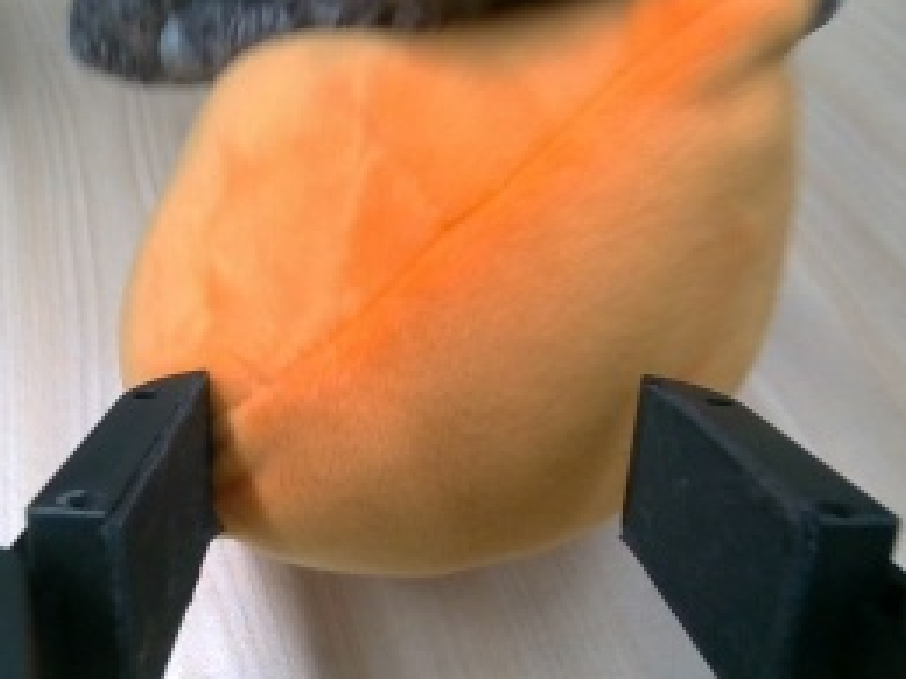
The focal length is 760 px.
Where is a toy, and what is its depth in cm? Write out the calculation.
Pixel: (463, 285)
Endpoints: (437, 38), (540, 549)
Span in pixels = √((540 - 437)² + (549 - 38)²) = 521 px
Actual span ≈ 7.4 cm
Distance = focal length × actual span / span in pixels = 760 × 7.4 / 521 = 10.8 cm
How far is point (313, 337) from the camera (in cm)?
10.2
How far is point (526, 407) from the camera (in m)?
0.101
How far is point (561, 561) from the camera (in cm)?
17.7
